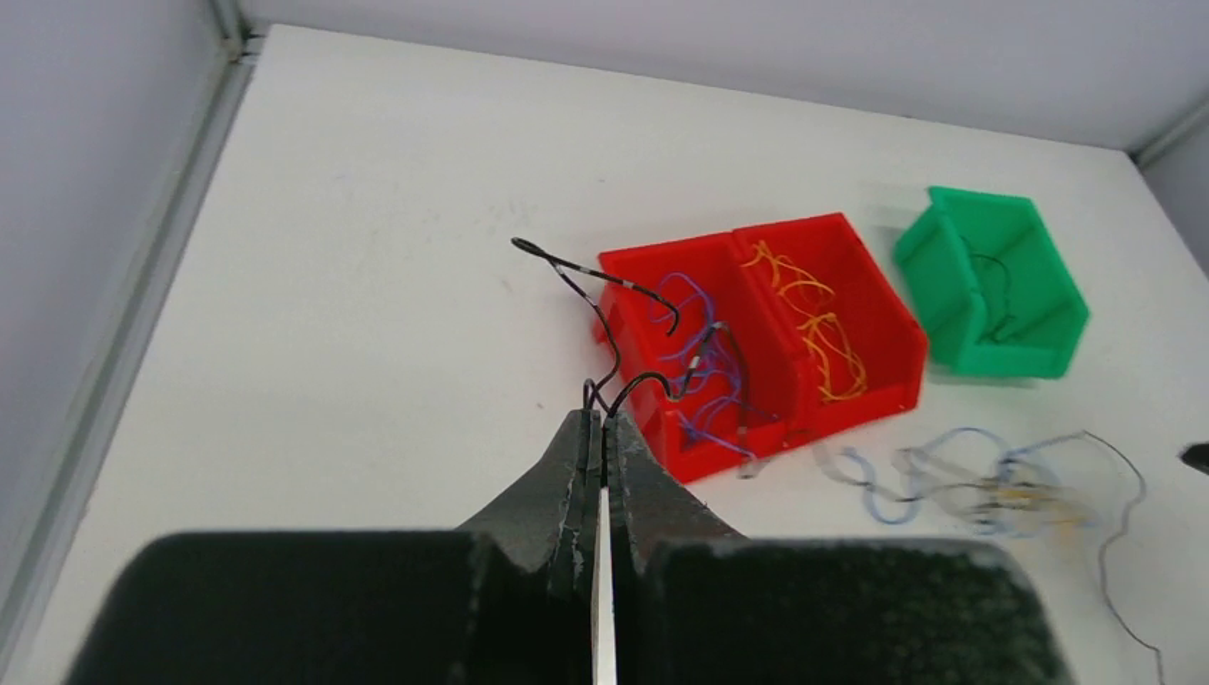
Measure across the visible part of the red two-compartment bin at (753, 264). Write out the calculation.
Physical size: about 18.3 cm
Edges: (737, 230), (798, 444)
Apparent size = sqrt((798 - 737)^2 + (444 - 230)^2) = 223 px
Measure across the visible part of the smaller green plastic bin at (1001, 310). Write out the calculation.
Physical size: about 19.1 cm
Edges: (953, 189), (1026, 375)
Apparent size = sqrt((1026 - 953)^2 + (375 - 189)^2) = 200 px
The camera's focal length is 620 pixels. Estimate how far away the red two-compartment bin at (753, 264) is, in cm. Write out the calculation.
Distance from the camera = focal length * physical size / apparent size = 620 * 18.3 / 223 = 50.9 cm
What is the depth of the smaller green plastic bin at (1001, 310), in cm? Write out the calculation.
Distance from the camera = focal length * physical size / apparent size = 620 * 19.1 / 200 = 59.2 cm
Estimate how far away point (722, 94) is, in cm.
74.2
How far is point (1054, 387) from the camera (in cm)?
60.3
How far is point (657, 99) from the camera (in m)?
0.716
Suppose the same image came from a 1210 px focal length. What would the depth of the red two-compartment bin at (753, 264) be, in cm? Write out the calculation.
Distance from the camera = focal length * physical size / apparent size = 1210 * 18.3 / 223 = 99.3 cm
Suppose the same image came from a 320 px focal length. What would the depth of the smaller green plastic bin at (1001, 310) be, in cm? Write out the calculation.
Distance from the camera = focal length * physical size / apparent size = 320 * 19.1 / 200 = 30.6 cm
